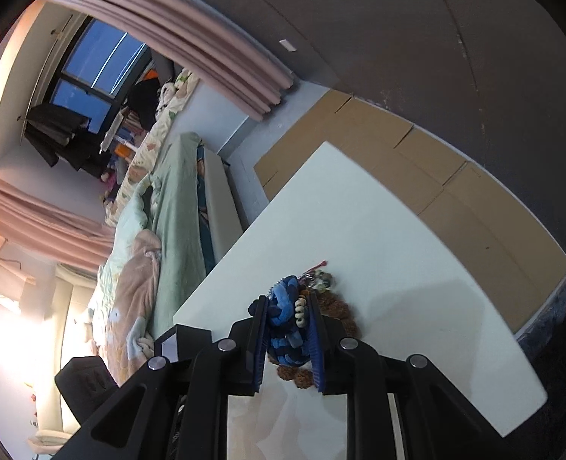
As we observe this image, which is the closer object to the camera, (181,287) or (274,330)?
(274,330)

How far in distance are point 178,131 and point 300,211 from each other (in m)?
1.62

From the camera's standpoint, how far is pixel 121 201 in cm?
165.4

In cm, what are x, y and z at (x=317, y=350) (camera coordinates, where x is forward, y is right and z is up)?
(7.7, 1.3, -4.5)

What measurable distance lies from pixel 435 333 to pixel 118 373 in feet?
2.19

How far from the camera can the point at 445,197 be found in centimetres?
55.3

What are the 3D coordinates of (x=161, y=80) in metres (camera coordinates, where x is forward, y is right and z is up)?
(1.472, -1.024, 1.280)

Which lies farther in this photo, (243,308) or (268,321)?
(243,308)

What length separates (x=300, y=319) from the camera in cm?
10.8

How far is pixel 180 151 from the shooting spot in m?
1.15

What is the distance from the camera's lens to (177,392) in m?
0.06

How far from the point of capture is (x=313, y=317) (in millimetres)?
97

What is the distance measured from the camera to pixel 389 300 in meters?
0.17

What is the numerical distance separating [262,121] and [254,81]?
0.37m

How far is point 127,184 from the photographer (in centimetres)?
158.6

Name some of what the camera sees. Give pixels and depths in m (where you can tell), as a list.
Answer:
- dark-framed window (93, 76)
- pinkish blanket (138, 280): 0.594 m

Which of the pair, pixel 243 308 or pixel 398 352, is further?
pixel 243 308

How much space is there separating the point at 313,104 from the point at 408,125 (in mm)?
681
